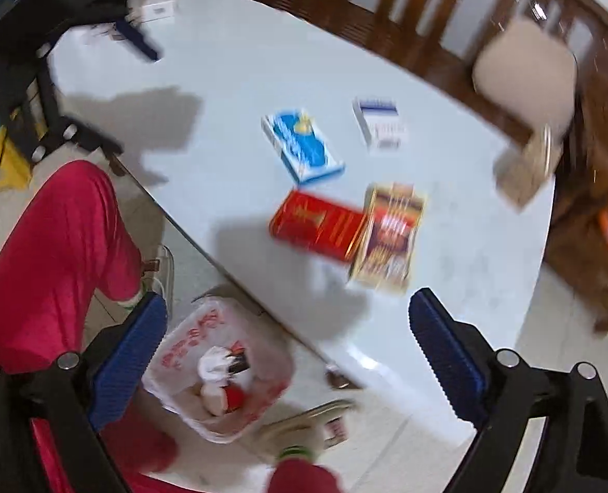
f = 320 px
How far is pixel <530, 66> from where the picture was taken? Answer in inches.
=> 29.7 in
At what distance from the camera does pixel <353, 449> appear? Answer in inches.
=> 26.8 in
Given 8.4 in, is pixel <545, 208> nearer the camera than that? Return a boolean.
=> False
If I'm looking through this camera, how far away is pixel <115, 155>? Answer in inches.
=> 7.5 in
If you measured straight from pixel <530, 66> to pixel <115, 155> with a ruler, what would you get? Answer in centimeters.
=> 119.8 cm
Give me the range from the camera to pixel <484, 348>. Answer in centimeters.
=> 7.9 cm
